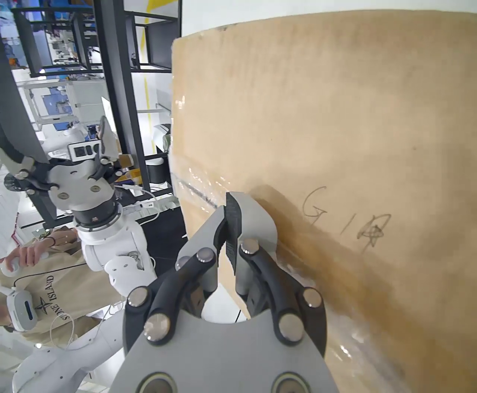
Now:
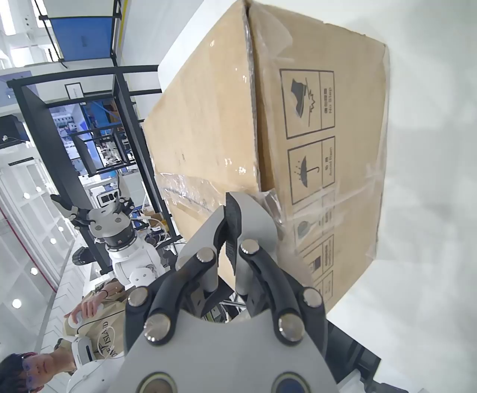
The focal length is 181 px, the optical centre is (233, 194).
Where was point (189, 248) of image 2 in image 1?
on the gripper
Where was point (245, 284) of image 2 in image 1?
on the gripper
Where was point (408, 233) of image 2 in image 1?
out of view
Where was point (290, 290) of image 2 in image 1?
on the gripper
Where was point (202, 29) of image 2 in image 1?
out of view
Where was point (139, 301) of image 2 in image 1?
on the gripper
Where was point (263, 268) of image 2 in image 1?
on the gripper
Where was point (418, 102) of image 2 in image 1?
out of view
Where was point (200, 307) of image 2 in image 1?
on the gripper
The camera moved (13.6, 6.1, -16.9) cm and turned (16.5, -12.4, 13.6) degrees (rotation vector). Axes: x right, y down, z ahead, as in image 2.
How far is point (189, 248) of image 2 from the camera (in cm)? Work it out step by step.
Match in image 1: it moves with the camera, so can't triangulate
Depth by eye ≈ 8.7 cm
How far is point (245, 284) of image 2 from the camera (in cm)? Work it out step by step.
Match in image 1: it moves with the camera, so can't triangulate
Depth by eye ≈ 8.2 cm
